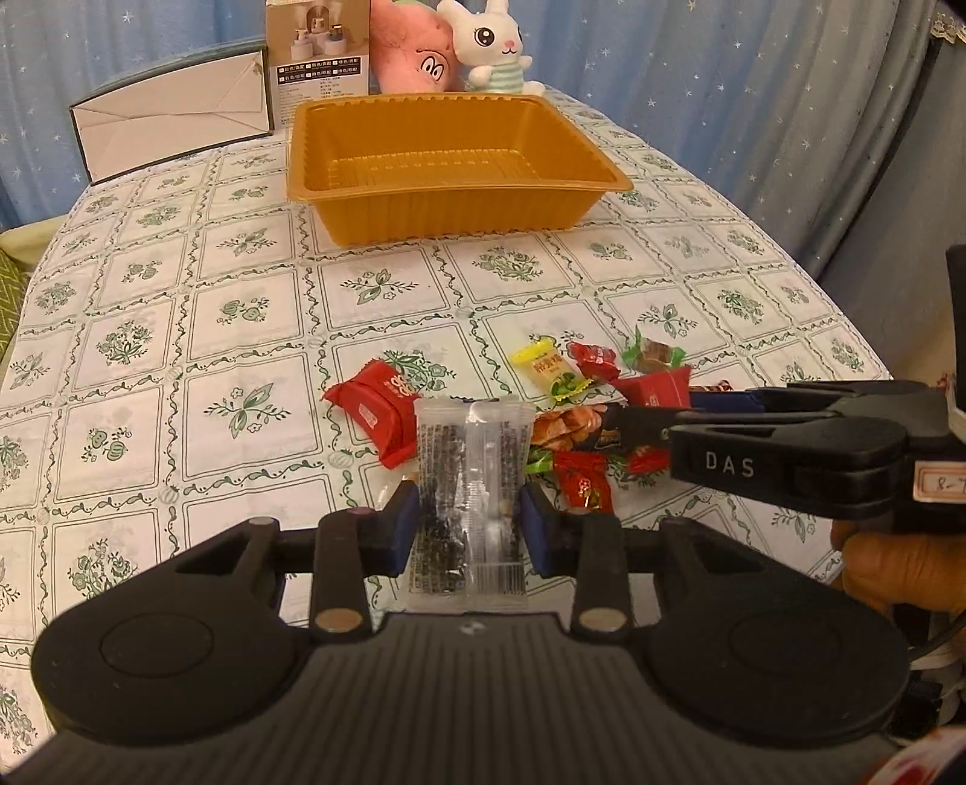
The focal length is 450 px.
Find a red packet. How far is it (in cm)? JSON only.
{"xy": [377, 396], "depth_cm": 22.1}
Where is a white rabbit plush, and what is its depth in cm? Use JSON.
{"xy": [488, 41], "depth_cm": 46.9}
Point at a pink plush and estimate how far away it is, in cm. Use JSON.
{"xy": [410, 41], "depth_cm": 47.0}
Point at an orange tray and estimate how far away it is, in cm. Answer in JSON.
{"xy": [387, 167], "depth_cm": 41.1}
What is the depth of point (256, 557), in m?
0.076
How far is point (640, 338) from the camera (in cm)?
28.3
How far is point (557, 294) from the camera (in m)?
0.321
